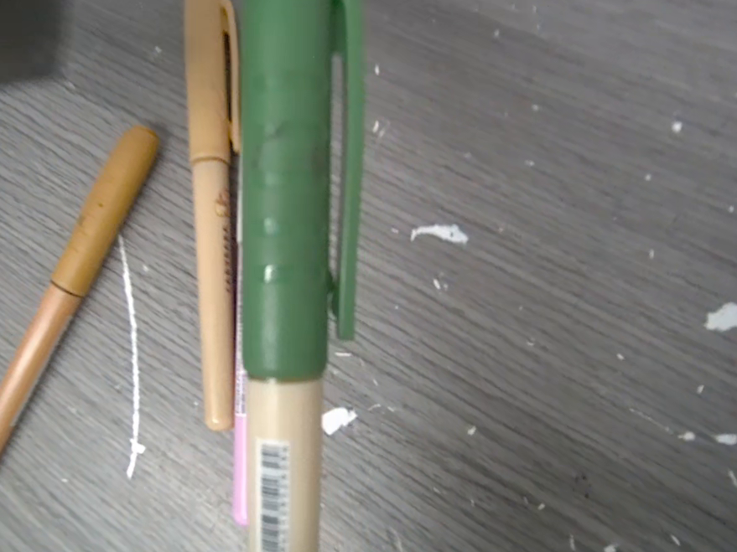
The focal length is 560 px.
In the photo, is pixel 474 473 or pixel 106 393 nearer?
pixel 474 473

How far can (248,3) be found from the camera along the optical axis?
0.257 ft

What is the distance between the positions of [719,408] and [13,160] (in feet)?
0.79

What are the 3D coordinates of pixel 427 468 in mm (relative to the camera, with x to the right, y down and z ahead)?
(16, 53, 163)

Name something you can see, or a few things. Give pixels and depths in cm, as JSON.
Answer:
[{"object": "green pen", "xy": [286, 484], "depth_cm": 7.8}]

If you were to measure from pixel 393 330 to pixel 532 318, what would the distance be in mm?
39

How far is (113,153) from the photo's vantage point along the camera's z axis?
0.18 meters

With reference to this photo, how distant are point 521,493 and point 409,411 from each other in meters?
0.04

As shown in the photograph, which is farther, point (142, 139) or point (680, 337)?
point (142, 139)

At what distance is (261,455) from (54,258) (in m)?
0.16

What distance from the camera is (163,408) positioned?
0.18m

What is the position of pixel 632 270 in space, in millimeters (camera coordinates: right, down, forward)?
(69, 0, 165)

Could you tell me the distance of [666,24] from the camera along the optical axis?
0.576 feet

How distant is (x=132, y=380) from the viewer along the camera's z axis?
7.12 inches

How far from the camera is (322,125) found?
0.08 metres

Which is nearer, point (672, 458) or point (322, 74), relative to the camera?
point (322, 74)

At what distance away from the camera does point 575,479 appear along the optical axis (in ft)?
0.52

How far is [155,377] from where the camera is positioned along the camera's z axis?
0.18 meters
